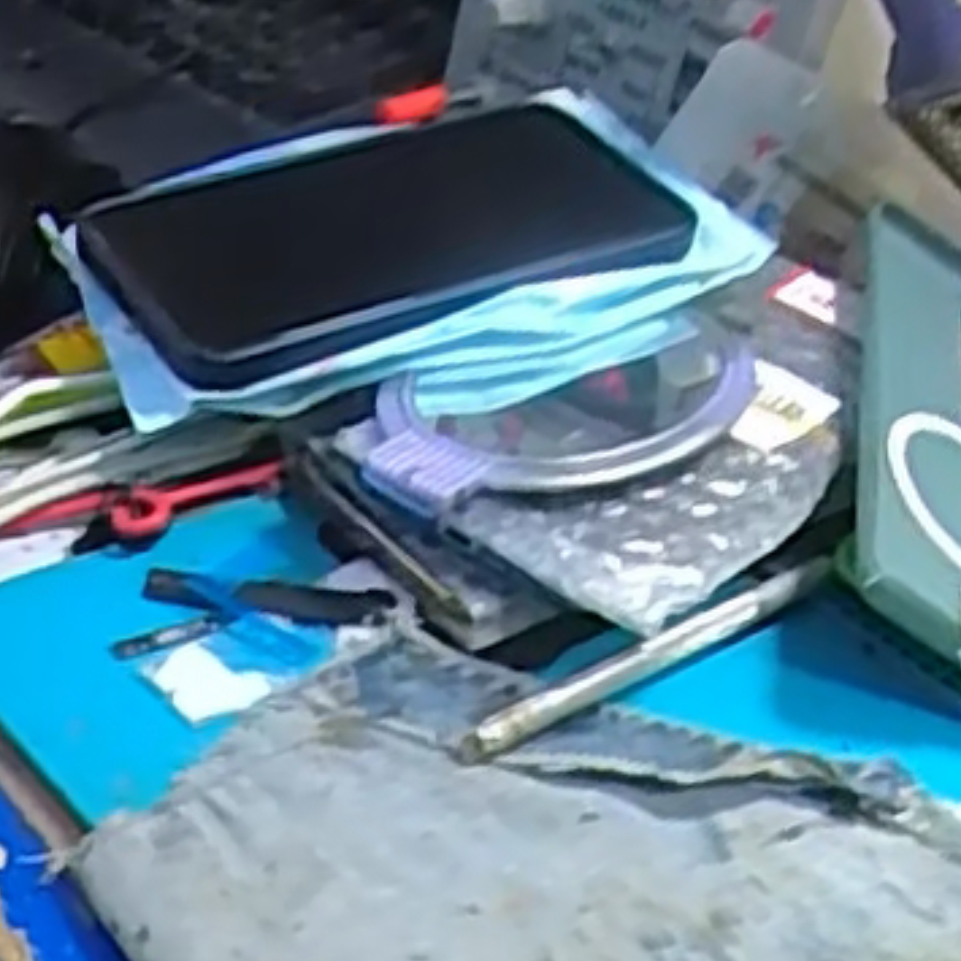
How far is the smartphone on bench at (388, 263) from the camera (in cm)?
46.0
